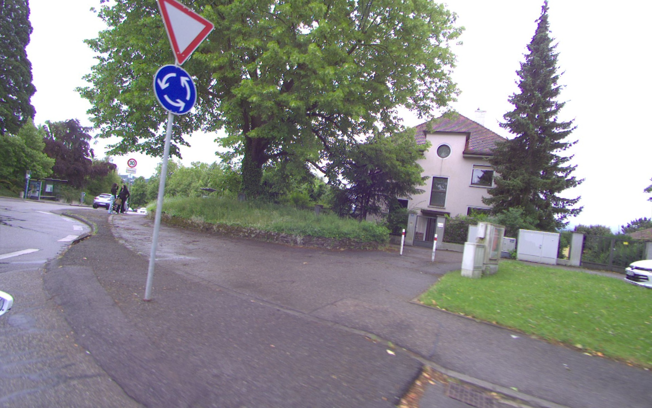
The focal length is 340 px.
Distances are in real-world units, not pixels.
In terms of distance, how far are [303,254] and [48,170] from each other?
4605 cm

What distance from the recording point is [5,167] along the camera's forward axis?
3828cm

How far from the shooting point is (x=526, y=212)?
17.4m

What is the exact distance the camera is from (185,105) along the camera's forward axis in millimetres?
4453

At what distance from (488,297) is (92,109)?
51.7 ft

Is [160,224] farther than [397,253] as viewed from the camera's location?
Yes

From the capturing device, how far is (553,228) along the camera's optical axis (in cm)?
1731

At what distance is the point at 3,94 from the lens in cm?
4282

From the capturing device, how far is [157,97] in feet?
13.6

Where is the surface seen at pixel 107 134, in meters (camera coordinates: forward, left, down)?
(13.59, 8.91, -3.08)

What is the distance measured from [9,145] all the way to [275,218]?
1685 inches

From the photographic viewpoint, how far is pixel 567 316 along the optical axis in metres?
6.01

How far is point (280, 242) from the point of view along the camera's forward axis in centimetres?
1202

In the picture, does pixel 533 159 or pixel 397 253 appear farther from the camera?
pixel 533 159

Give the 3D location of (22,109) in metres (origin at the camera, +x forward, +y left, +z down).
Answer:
(46.72, 42.58, -13.85)

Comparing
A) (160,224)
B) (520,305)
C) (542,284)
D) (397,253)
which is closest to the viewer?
(520,305)

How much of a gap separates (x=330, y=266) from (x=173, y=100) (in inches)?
220

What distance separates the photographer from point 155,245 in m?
9.41

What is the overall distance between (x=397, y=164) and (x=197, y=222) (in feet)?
34.0

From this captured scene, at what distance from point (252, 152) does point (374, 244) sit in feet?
26.5

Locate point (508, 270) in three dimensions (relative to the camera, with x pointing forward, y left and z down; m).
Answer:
(10.39, -5.60, 1.70)

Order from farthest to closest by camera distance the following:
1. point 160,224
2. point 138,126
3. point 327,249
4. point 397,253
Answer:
point 160,224
point 138,126
point 397,253
point 327,249

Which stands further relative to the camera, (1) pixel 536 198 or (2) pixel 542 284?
(1) pixel 536 198
